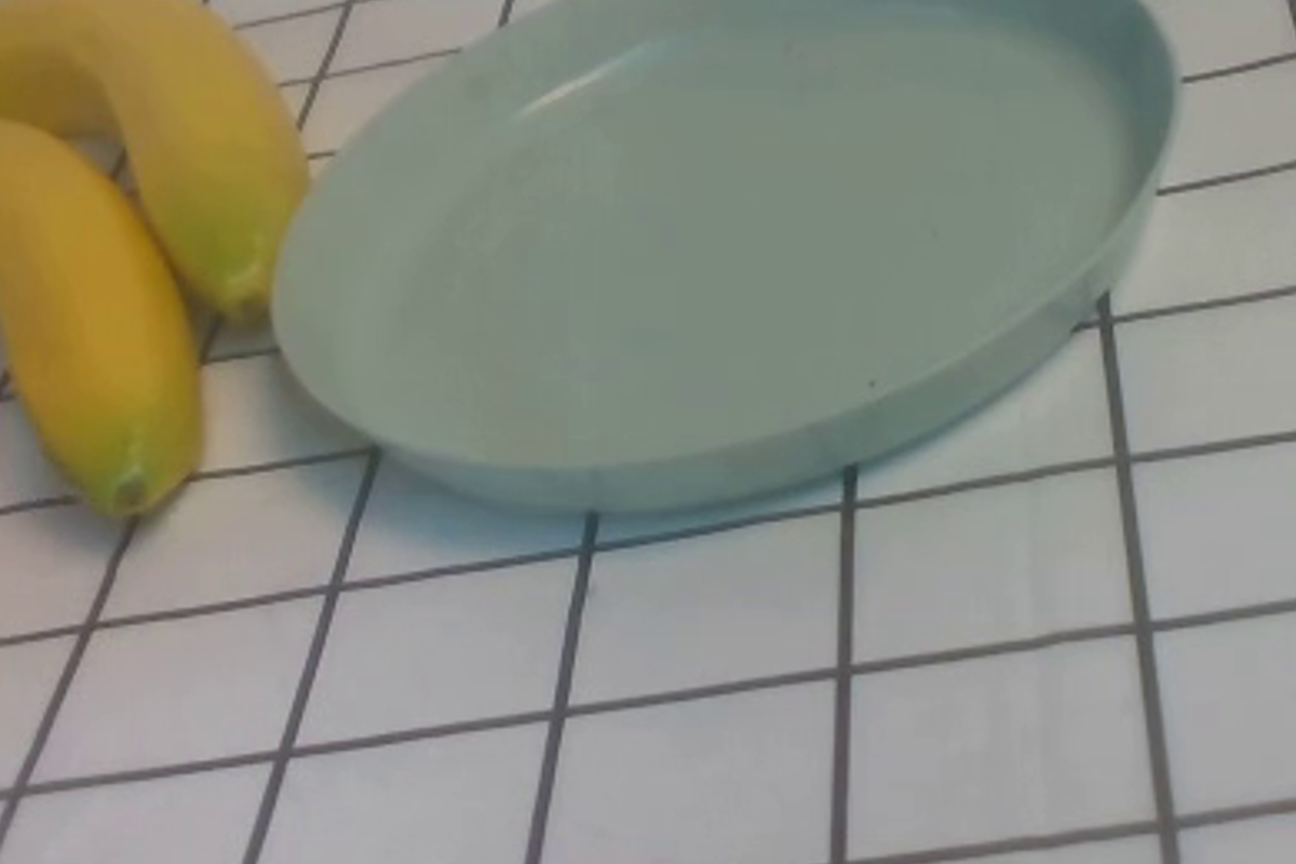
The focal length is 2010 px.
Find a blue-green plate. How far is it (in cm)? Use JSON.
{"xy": [736, 217], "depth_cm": 43.8}
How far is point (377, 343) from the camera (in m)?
0.424
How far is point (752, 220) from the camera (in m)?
0.436
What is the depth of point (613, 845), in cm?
31.8
